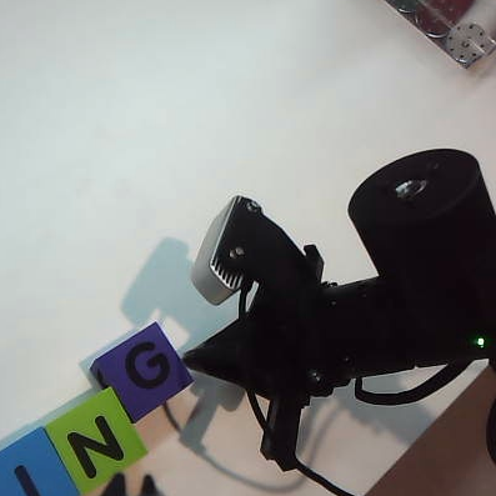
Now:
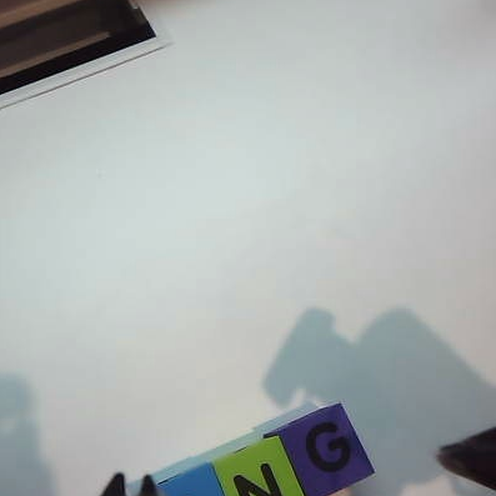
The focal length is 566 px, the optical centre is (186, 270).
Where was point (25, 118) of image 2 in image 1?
out of view
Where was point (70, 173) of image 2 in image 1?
out of view
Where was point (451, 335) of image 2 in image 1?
hidden
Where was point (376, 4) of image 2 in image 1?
out of view
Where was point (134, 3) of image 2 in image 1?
out of view
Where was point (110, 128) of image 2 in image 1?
out of view
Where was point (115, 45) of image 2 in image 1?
out of view
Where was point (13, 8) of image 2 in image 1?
out of view
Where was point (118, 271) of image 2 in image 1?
out of view
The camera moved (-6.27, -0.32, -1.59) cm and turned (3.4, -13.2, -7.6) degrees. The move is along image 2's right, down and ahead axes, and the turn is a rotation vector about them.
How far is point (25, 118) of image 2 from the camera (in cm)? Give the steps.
Match in image 1: out of view, so can't triangulate
Estimated depth ≈ 51.5 cm
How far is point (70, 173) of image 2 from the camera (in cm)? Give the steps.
Match in image 1: out of view, so can't triangulate
Estimated depth ≈ 50.0 cm
